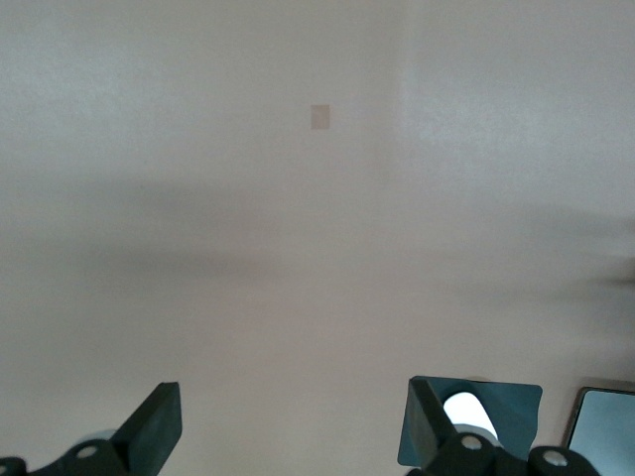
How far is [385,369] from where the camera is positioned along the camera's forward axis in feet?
1.882

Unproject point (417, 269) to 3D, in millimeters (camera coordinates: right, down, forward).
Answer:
(135, 38, 538)

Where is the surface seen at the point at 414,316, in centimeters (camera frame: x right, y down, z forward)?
(13.5, 10.7, 55.4)

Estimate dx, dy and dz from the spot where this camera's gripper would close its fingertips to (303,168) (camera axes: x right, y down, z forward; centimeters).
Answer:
(-1.3, -16.0, 34.1)

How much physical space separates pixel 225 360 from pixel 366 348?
0.209m

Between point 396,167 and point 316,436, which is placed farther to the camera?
point 316,436

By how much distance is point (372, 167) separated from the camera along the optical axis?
50.5 centimetres

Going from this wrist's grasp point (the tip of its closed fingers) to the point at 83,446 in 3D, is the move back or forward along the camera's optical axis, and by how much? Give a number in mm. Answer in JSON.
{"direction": "back", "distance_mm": 60}

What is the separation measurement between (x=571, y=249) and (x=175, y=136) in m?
0.559

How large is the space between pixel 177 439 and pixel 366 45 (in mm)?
468

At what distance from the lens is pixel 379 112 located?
0.489 meters

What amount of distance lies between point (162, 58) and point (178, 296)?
12.35 inches

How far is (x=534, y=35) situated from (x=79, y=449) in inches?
22.86

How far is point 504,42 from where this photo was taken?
470 millimetres

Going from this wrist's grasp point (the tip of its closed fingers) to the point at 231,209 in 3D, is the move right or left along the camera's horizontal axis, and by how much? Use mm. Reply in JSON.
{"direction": "left", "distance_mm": 109}

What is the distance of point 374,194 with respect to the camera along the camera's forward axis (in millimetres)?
513

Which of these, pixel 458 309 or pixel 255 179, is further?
pixel 458 309

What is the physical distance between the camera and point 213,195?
1.684 feet

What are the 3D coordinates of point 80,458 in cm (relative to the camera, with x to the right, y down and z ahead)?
(-6.3, 5.7, 10.0)

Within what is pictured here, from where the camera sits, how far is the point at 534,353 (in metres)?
0.568

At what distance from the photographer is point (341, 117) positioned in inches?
19.32

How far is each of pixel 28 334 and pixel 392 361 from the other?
1.760 feet

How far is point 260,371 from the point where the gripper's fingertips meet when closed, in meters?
0.437

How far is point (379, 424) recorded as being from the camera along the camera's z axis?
1.956 feet

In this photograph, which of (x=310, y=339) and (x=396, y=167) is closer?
(x=396, y=167)
